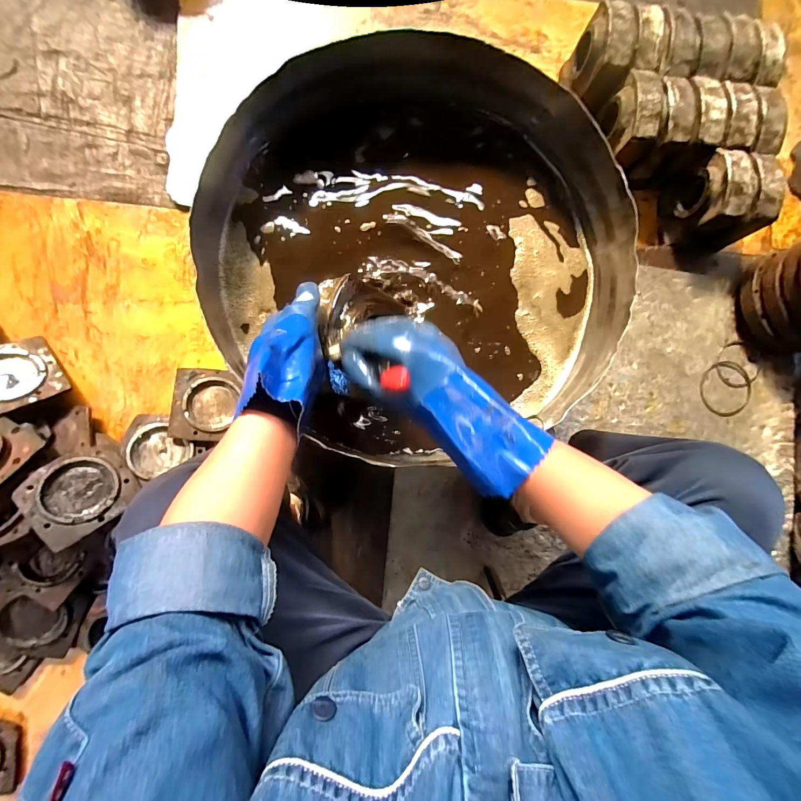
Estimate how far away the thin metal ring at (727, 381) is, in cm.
91.3
